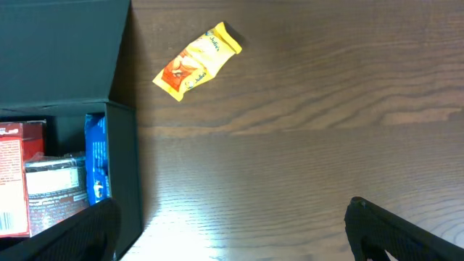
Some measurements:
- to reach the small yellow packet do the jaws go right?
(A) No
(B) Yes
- A
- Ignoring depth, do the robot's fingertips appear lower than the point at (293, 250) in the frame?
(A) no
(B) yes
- A
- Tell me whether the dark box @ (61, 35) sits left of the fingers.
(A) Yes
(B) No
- A
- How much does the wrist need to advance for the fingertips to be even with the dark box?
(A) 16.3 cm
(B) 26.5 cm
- B
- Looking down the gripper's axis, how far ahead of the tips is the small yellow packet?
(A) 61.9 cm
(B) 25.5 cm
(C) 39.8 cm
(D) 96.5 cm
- B
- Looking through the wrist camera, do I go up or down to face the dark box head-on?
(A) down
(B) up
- B
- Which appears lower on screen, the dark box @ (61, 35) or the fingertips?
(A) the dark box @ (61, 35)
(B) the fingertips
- B
